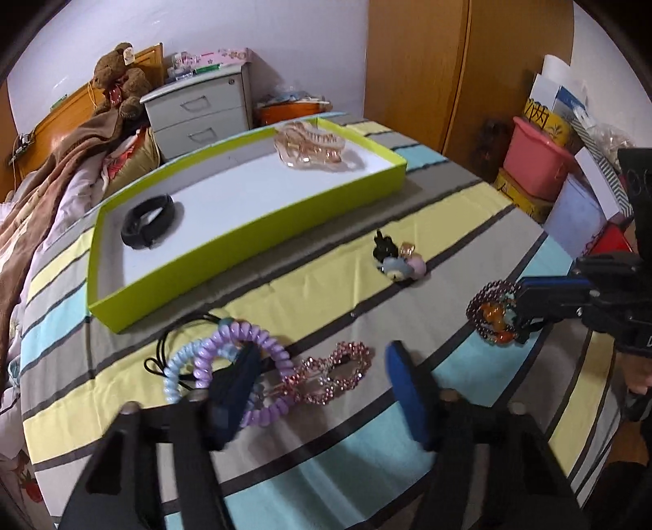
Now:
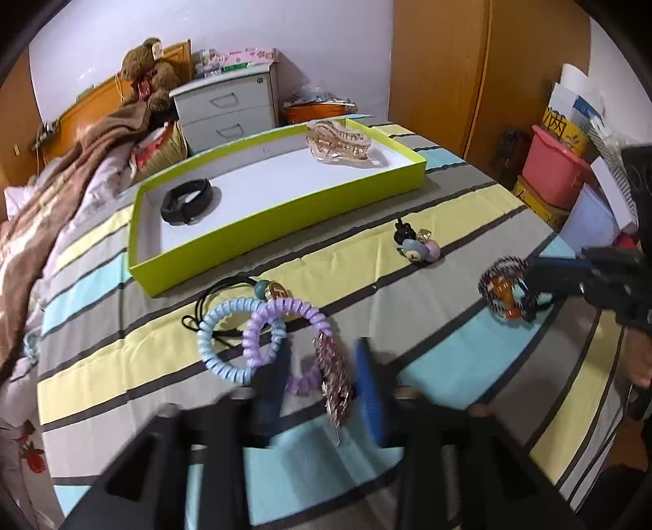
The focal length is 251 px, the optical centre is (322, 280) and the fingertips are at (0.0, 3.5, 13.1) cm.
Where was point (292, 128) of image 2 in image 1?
[259, 132]
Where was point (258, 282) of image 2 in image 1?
[222, 319]
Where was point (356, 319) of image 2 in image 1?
[334, 353]
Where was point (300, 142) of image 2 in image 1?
[268, 147]
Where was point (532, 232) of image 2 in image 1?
[523, 235]
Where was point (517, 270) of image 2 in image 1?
[509, 294]
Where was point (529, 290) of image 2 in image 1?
[521, 311]
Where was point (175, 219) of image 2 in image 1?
[136, 242]
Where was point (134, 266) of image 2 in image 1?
[93, 304]
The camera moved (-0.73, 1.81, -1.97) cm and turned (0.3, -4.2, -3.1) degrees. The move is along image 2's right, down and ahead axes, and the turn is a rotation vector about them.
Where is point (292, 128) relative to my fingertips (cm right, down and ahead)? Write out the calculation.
Match in image 1: (259, 132)
Lens distortion: too large to triangulate
Estimated depth ≈ 27.1 cm
Right of the camera ≈ -3.7 cm
Down from the camera ≈ -19.0 cm
Offset = (right, down, depth) − fingertips = (-3.7, -19.0, 27.1) − (0.0, 3.5, 13.1) = (-3.7, -22.5, 14.0) cm
Between the fingers? no
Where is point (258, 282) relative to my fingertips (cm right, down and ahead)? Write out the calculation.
Match in image 1: (222, 319)
Lens distortion: small
Without the rotation = (222, 319) rotated by (-0.3, 4.2, 3.1) degrees = (241, 314)
Shift in y = 314 − 282 = 32 px
Pixels from centre = 314 − 280 = 34 px
Depth = (focal length × move down − pixels from centre × move ahead) / shift = (251 × 1.81 − 34 × (-1.97)) / 32 = (454.31 − (-66.98)) / 32 = 521.29 / 32 = 16.3 cm
Right of the camera = (x − centre x) × depth / focal length = (258 − 322) × 16.3 / 251 = -4.2 cm
Down from the camera = (y − centre y) × depth / focal length = (282 − 280) × 16.3 / 251 = 0.1 cm
Offset = (right, down, depth) − fingertips = (-4.2, 0.1, 16.3) − (0.0, 3.5, 13.1) = (-4.2, -3.4, 3.2) cm
Between the fingers? no
